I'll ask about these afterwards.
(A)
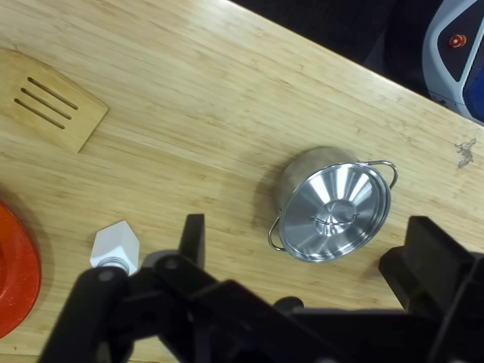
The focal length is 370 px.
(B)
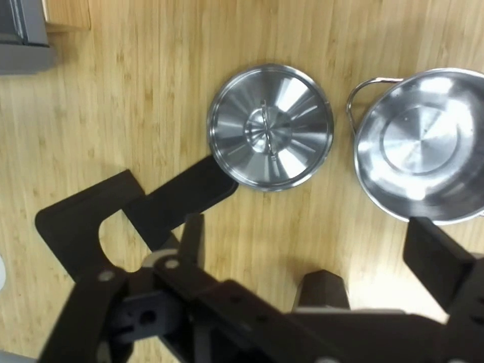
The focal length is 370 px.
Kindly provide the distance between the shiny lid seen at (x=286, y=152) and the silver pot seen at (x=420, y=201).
Roughly 4.9 inches.
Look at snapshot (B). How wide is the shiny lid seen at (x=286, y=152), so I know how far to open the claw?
Roughly 4.8 inches.
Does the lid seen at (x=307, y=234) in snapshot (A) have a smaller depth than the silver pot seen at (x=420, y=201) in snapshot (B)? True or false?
False.
